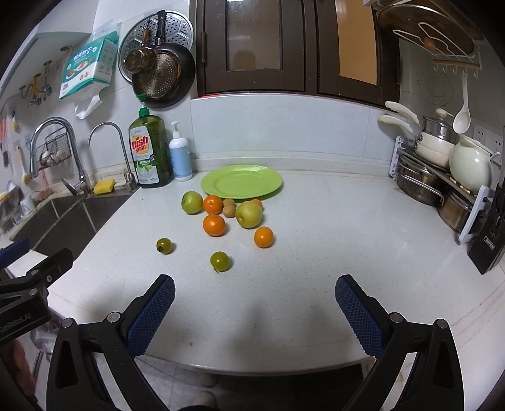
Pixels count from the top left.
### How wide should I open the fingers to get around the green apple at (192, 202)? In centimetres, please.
5.0 centimetres

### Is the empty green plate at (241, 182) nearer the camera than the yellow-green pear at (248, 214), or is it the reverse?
The yellow-green pear

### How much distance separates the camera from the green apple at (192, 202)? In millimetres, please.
395 millimetres

